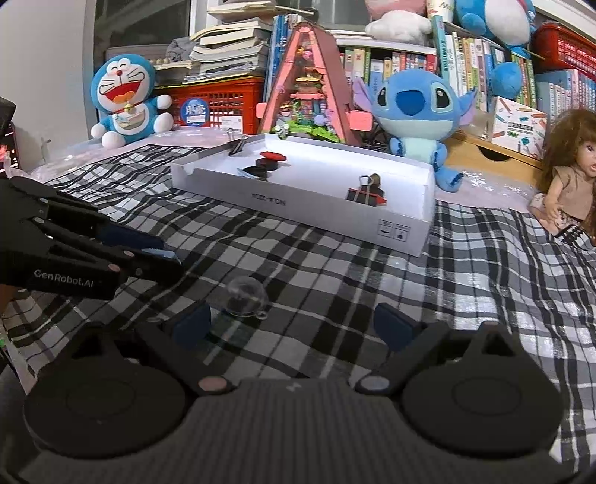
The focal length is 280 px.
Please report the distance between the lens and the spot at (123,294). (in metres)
0.171 meters.
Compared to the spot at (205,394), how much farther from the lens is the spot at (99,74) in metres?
0.405 meters.
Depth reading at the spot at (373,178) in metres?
0.342 meters.
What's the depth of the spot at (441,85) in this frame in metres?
0.335 meters.
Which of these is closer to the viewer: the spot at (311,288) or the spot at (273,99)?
The spot at (311,288).
